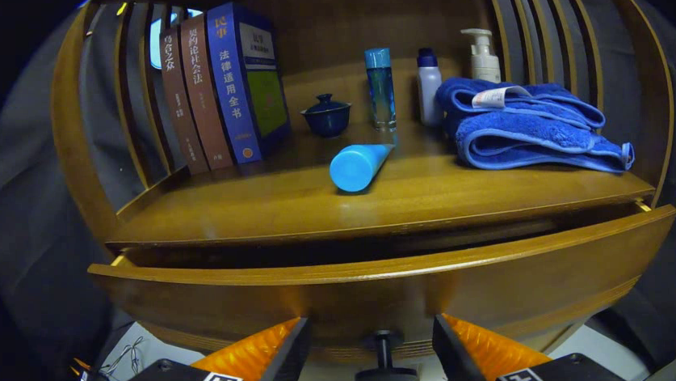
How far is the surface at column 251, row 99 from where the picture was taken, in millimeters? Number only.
320
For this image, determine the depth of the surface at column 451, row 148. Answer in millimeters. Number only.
240
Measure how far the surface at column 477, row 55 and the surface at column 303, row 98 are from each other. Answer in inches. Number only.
11.8
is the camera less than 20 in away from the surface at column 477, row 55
yes
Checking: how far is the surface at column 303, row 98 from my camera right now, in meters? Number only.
0.448
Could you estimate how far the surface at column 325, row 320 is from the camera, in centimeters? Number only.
12.1
